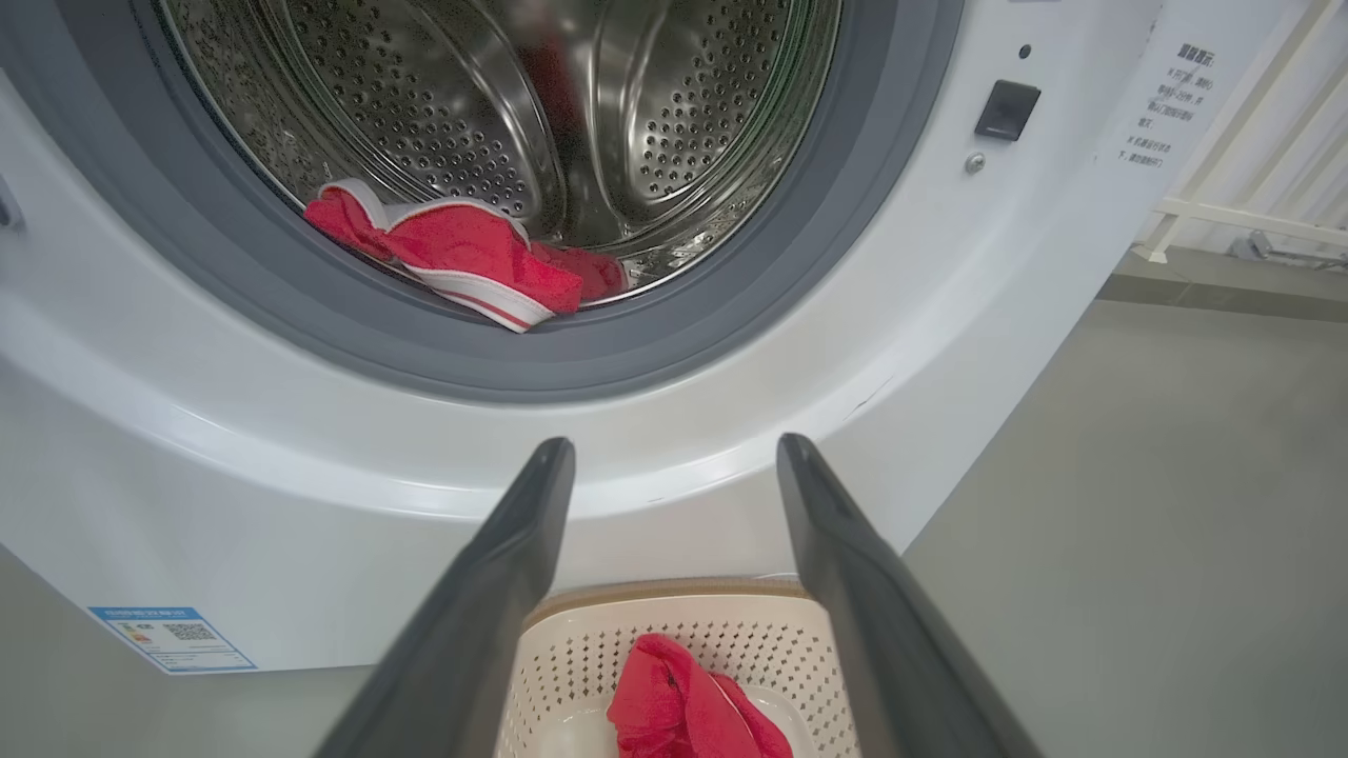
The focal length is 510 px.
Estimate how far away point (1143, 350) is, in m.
1.133
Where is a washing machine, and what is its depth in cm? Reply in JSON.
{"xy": [864, 175], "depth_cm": 22.6}
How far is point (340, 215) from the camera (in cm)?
28.2
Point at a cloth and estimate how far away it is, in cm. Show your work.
Position in the image: (460, 245)
Opposite edges: (321, 190), (580, 301)
Span in pixels = sqrt((580 - 321)^2 + (301 - 190)^2) = 282 px
Physical span: about 16.2 cm
Distance from the camera = focal length * physical span / span in pixels = 510 * 16.2 / 282 = 29.3 cm
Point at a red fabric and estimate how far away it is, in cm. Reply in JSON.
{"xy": [686, 714], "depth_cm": 39.0}
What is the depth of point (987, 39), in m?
0.197
